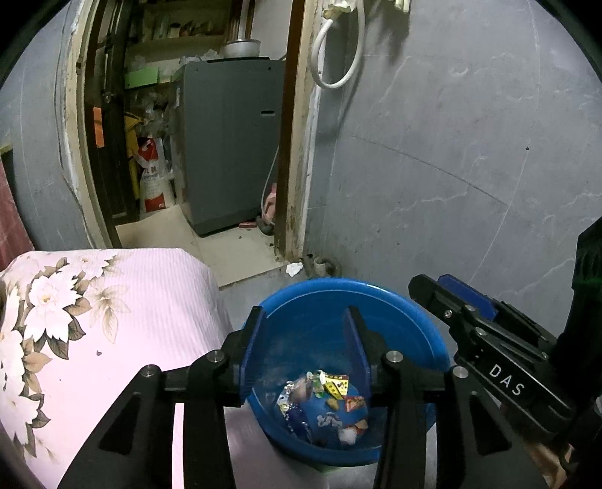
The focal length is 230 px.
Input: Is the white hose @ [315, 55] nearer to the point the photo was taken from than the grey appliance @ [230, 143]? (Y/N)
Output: Y
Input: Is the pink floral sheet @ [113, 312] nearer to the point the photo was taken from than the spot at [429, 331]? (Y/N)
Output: Y
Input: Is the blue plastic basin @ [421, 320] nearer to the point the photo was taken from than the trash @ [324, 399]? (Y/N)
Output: Y
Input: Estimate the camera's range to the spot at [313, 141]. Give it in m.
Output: 0.704 meters
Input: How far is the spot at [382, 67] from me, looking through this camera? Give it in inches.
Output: 18.4 inches
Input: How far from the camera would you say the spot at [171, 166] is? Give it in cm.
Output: 122.8 centimeters
